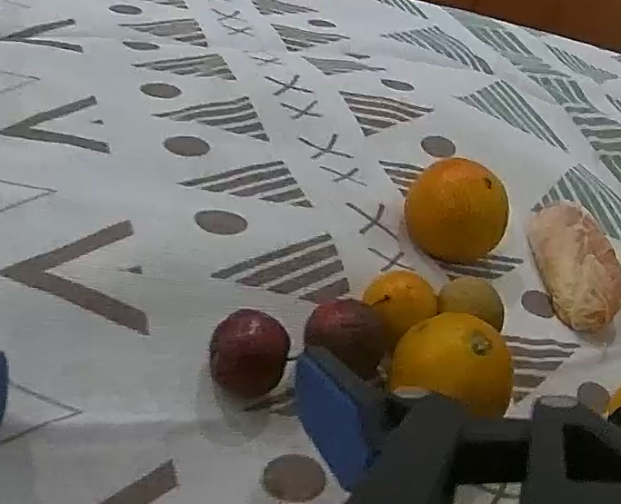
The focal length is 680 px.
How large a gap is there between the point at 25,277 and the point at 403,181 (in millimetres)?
165

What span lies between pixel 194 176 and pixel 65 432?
0.117 m

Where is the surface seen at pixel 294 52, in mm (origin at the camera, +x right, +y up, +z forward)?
(-7, 108, 357)

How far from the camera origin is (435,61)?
16.01 inches

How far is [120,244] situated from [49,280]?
2.8 centimetres

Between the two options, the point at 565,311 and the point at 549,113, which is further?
the point at 549,113

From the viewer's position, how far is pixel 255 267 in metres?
0.218

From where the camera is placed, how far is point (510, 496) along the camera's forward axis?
18.3 centimetres

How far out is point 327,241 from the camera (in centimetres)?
23.9

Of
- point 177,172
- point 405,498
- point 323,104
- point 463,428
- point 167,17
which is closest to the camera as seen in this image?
point 405,498

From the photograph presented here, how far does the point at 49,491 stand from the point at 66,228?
9.1 cm

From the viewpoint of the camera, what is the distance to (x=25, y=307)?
0.581 ft

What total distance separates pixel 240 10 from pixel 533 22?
59.0 centimetres

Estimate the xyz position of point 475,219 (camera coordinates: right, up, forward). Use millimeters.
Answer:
(62, 11, 248)

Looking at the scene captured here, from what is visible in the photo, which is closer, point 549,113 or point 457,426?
point 457,426

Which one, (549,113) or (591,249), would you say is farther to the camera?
(549,113)

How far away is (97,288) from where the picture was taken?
19.1 centimetres

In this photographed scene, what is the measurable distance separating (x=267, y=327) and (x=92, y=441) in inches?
2.17

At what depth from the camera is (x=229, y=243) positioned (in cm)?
22.1

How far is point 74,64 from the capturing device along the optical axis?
11.29 inches

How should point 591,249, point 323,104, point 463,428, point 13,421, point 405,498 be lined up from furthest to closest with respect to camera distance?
1. point 323,104
2. point 591,249
3. point 13,421
4. point 463,428
5. point 405,498

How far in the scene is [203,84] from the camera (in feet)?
0.988

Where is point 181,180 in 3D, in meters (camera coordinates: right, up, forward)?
(-0.046, 0.026, 0.241)
